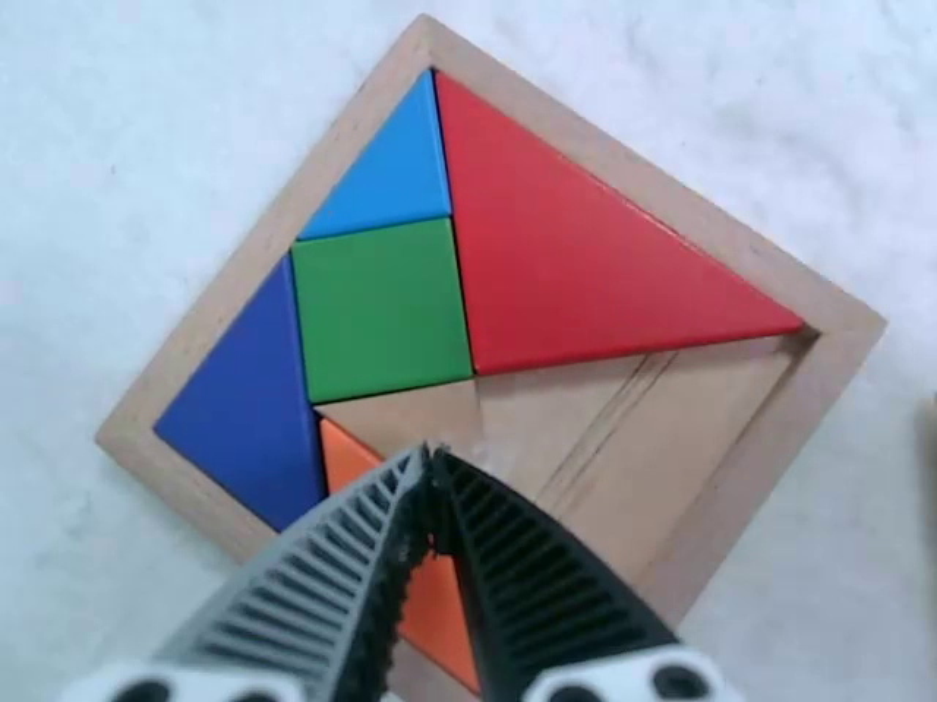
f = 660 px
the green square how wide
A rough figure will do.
Around 3 centimetres, I'd say.
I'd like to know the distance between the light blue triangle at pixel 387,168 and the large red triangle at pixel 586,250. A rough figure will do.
It comes to 5 centimetres.
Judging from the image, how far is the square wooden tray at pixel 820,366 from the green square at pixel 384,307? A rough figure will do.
Close to 9 centimetres.
